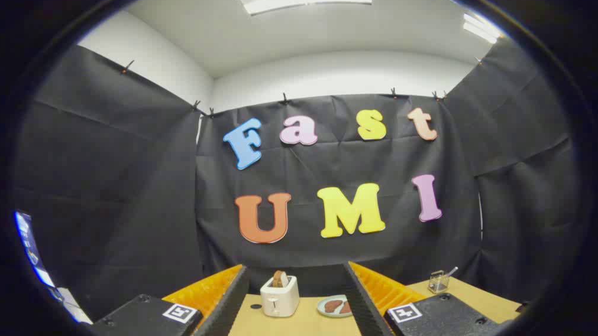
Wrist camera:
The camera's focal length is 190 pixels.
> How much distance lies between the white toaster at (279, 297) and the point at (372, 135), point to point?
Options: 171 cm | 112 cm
112 cm
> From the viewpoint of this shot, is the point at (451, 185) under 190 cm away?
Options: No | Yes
Yes
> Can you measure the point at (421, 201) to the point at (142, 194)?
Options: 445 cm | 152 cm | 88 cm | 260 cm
152 cm
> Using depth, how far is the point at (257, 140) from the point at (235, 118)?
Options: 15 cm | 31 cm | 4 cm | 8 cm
31 cm
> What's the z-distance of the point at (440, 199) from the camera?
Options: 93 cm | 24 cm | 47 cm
93 cm
